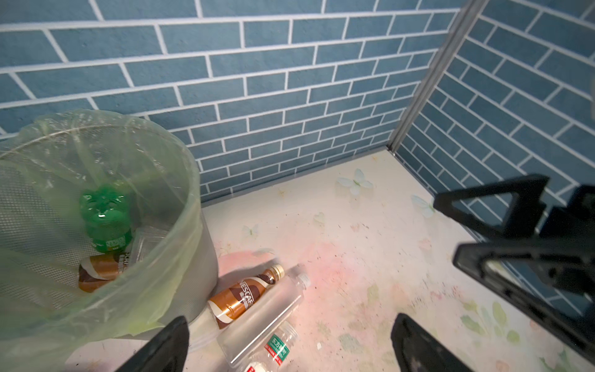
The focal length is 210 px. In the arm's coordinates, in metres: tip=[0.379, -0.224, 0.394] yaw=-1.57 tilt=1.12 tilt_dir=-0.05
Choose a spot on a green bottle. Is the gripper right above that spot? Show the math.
Green bottle: pixel (106, 219)
Where the gripper would land: (266, 361)
Gap right in the image ≈ -0.264 m
Gap up in the image ≈ 0.167 m
Image right, in the arm's axes = (cos(yaw), sin(yaw)) = (cos(-1.57), sin(-1.57)) = (0.001, -1.000)
Image up, in the arm's axes = (-sin(yaw), cos(yaw)) = (1.000, 0.001)
Move = gap right × image right + gap up × image up = -0.264 × (0.001, -1.000) + 0.167 × (1.000, 0.001) = (0.167, 0.264) m
Goal = tip + move = (0.379, -0.224) + (0.167, 0.264) = (0.546, 0.040) m
Length of the move = √(0.167² + 0.264²) = 0.312 m
Lined up (within 0.02 m)? 0.312 ≥ 0.02, so no
